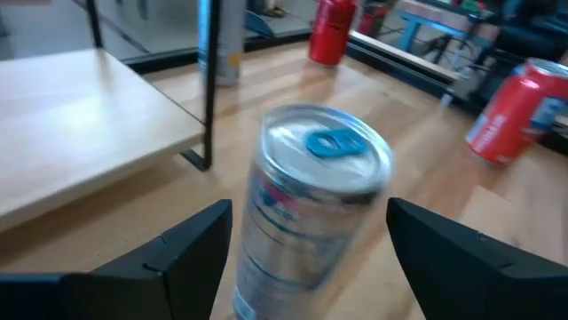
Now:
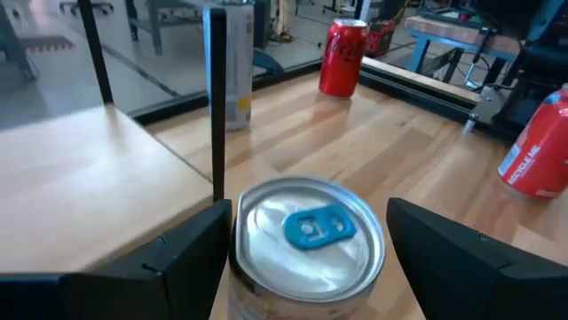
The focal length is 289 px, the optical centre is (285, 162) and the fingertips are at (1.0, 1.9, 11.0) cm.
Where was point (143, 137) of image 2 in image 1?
[136, 80]
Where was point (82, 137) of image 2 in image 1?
[68, 75]
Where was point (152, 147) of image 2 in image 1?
[145, 90]
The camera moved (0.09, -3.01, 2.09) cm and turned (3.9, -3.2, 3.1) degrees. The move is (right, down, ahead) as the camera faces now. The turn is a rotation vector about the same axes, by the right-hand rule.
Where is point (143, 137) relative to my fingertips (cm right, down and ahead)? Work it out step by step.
Same point in image 1: (136, 80)
Lens distortion: small
With the camera's turn undone = (136, 80) rotated by (-3.9, 3.2, -3.1) degrees = (155, 110)
Shift in y = 110 − 137 = -27 px
Pixels from centre = 110 − 162 = -52 px
Depth = (focal length × move down − pixels from centre × move ahead) ÷ shift = (289 × (-3.01) − (-52) × 2.09) ÷ (-27) = (-869.89 − (-108.68)) ÷ (-27) = -761.21 ÷ (-27) = 28.2 cm
Right of the camera ≈ -14.0 cm
Down from the camera ≈ -2.5 cm
From the fingertips = (right, down, depth) − fingertips = (-14.0, -2.5, 28.2) − (1.0, 1.9, 11.0) = (-15.0, -4.4, 17.2) cm
Would the fingertips close on that exact spot? no
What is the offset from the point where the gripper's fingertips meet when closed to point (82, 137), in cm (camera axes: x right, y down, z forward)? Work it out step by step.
Same point in image 1: (68, 75)
Lens distortion: small
With the camera's turn undone = (68, 75) rotated by (-3.9, 3.2, -3.1) degrees = (92, 110)
Shift in y = 110 − 137 = -27 px
Pixels from centre = 110 − 162 = -52 px
Depth = (focal length × move down − pixels from centre × move ahead) ÷ shift = (289 × (-3.01) − (-52) × 2.09) ÷ (-27) = (-869.89 − (-108.68)) ÷ (-27) = -761.21 ÷ (-27) = 28.2 cm
Right of the camera ≈ -20.2 cm
Down from the camera ≈ -2.5 cm
From the fingertips = (right, down, depth) − fingertips = (-20.2, -2.5, 28.2) − (1.0, 1.9, 11.0) = (-21.2, -4.4, 17.2) cm
Would the fingertips close on that exact spot? no
